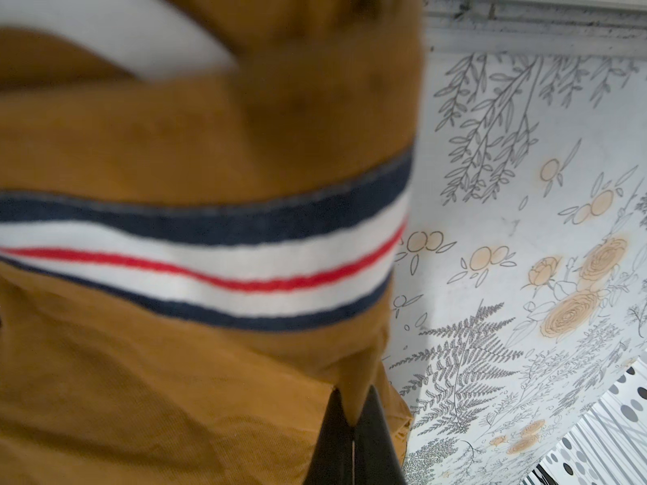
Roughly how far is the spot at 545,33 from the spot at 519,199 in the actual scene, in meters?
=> 0.055m
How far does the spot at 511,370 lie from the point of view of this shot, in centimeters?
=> 18.8cm
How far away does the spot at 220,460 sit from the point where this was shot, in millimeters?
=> 125mm
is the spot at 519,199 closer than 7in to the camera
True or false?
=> true
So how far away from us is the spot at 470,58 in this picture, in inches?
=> 3.2in
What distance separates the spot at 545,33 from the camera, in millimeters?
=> 81mm
